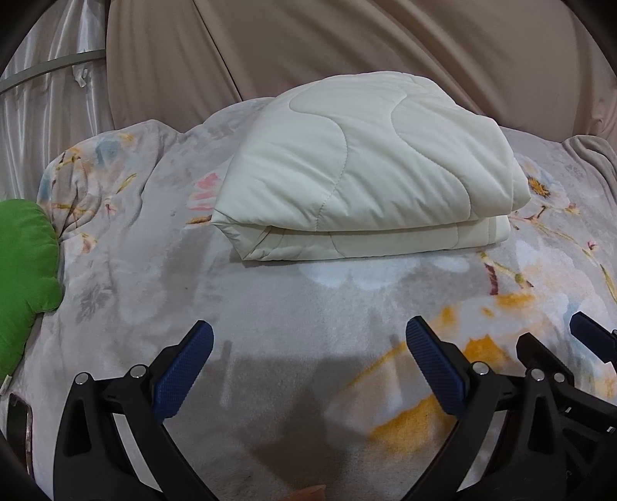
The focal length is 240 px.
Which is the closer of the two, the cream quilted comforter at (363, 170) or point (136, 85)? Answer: cream quilted comforter at (363, 170)
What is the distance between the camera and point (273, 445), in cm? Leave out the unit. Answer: 9.1
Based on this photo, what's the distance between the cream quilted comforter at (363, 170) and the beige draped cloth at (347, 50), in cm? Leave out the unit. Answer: 42.4
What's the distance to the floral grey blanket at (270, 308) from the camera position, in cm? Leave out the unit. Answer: 16.2
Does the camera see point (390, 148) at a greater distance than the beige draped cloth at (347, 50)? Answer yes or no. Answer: no
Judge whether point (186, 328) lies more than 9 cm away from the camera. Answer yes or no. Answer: yes
